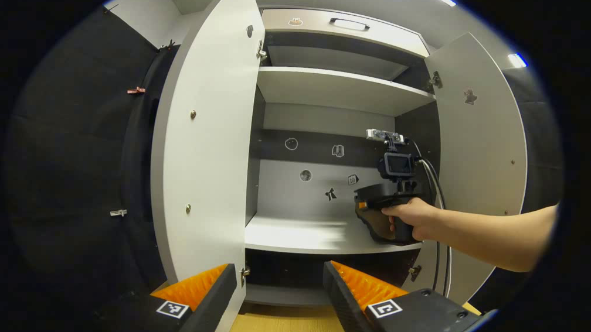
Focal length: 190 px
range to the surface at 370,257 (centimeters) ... 63
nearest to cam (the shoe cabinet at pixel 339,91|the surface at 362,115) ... shoe cabinet at pixel 339,91
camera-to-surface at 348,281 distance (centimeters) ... 10
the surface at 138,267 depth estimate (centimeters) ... 60
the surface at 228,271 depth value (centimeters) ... 12
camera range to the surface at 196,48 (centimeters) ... 13
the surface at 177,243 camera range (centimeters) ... 13
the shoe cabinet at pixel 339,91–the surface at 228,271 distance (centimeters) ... 54
